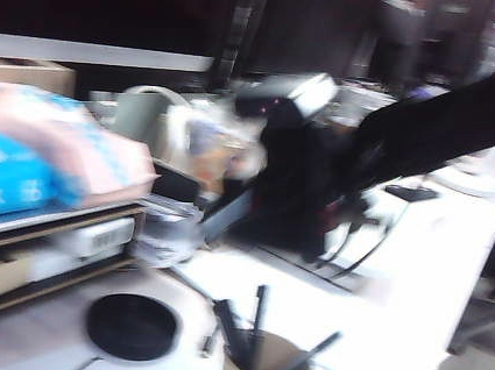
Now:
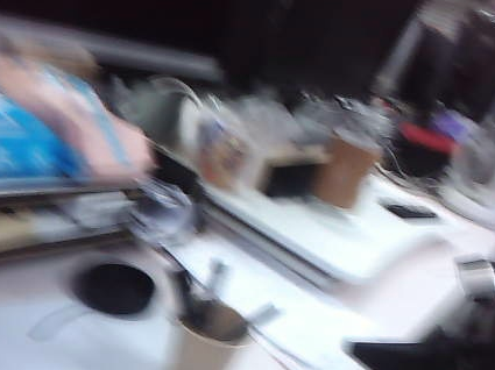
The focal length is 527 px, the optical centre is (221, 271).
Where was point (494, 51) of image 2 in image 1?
[463, 19]
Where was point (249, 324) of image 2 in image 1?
[310, 356]
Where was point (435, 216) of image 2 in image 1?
[436, 195]
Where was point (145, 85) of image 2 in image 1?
[125, 95]
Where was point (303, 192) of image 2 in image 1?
hidden
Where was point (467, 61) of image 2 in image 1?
[435, 32]
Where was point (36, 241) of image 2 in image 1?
[36, 286]
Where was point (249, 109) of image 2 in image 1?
hidden
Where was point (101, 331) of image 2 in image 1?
out of view
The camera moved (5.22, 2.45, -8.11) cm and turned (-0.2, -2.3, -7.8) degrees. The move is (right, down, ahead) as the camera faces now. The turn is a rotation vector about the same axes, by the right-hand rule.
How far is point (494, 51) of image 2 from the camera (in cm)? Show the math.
Match in image 1: (463, 19)
Lens distortion: small
Without the rotation = (463, 19) rotated by (0.2, 2.3, 7.8) degrees = (523, 49)
Shift in x = 523 - 494 = 29 px
Pixels from centre = 523 - 221 = 302 px
Depth = (focal length × move right - pixels from centre × move ahead) / shift = (527 × 5.22 - 302 × (-8.11)) / 29 = (2750.94 - (-2449.22)) / 29 = 5200.16 / 29 = 179.3 cm
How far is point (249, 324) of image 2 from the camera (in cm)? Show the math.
Match in image 1: (310, 356)
Lens distortion: small
Without the rotation = (310, 356) rotated by (0.2, 2.3, 7.8) degrees = (319, 368)
Shift in x = 319 - 249 = 70 px
Pixels from centre = 319 - 221 = 98 px
Depth = (focal length × move right - pixels from centre × move ahead) / shift = (527 × 5.22 - 98 × (-8.11)) / 70 = (2750.94 - (-794.78)) / 70 = 3545.72 / 70 = 50.7 cm
